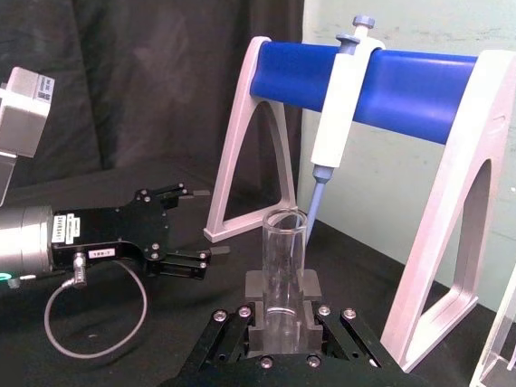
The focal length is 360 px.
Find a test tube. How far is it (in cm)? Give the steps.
Position in the image: (283, 224)
Endpoints: (263, 281), (301, 281)
Size in the image = 301 − 263 = 38 px
True size ≈ 1.5 cm
Distance = focal length × true size / size in the image = 360 × 1.5 / 38 = 14.2 cm
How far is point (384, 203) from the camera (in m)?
0.809
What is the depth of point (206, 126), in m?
0.818
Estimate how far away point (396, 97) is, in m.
0.309
